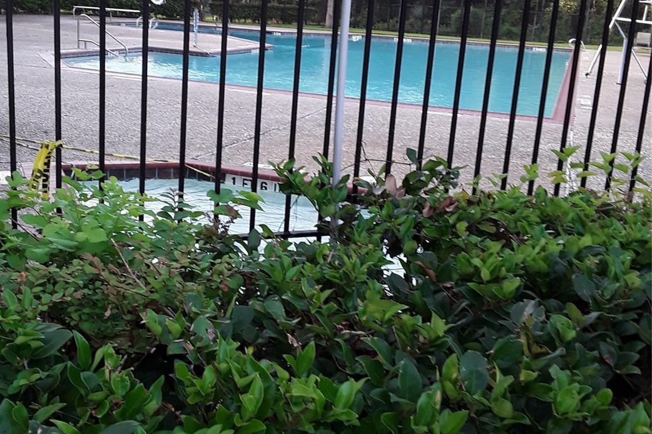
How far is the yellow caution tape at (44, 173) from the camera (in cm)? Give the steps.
Edge pixels: (57, 141), (44, 199)
Physical span ≈ 16.2 cm
Apparent span = √((57 − 44)² + (199 − 141)²) = 59 px
Focal length ≈ 780 px
Distance = focal length × physical span / apparent span = 780 × 16.2 / 59 = 214.2 cm
